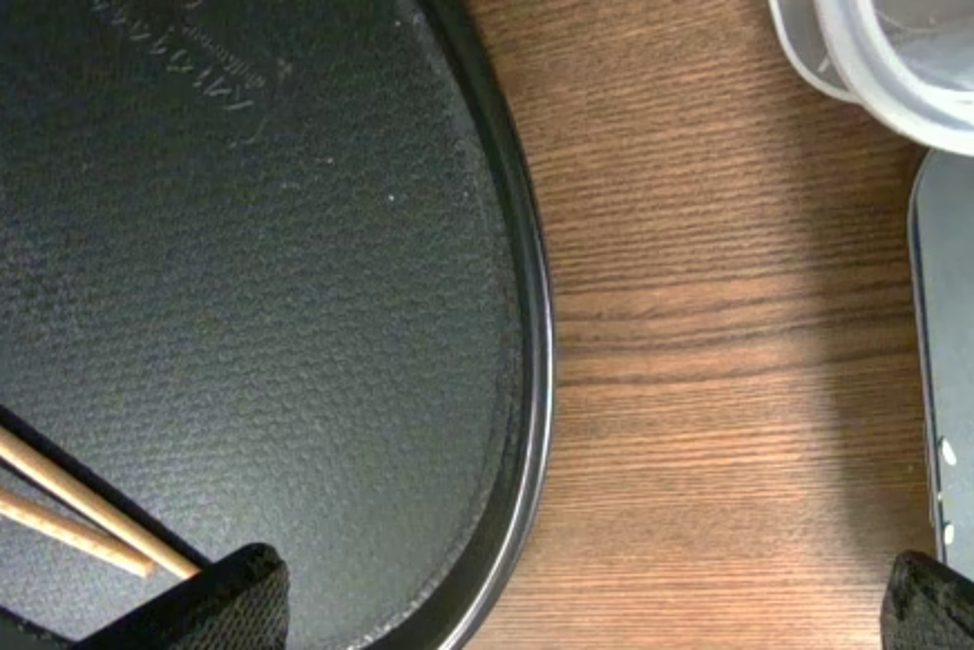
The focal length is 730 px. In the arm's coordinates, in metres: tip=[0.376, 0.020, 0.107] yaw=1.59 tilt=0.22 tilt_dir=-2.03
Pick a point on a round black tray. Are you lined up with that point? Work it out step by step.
Round black tray: pixel (213, 269)
Spot straight below the gripper: (665, 315)
Error right in the picture ≈ -0.138 m
Error up in the picture ≈ 0.007 m
Picture right, in the arm's axes = (cos(yaw), sin(yaw)) = (cos(1.59), sin(1.59)) = (-0.019, 1.000)
Picture up, in the arm's axes = (-sin(yaw), cos(yaw)) = (-1.000, -0.019)
Move = error right · picture right + error up · picture up = -0.138 · (-0.019, 1.000) + 0.007 · (-1.000, -0.019) = (-0.004, -0.138) m
New position = tip + move = (0.376, 0.020) + (-0.004, -0.138) = (0.372, -0.118) m
Length of the move = √((-0.004)² + (-0.138)²) = 0.138 m
Lined up (within 0.02 m)? 0.138 ≥ 0.02, so no
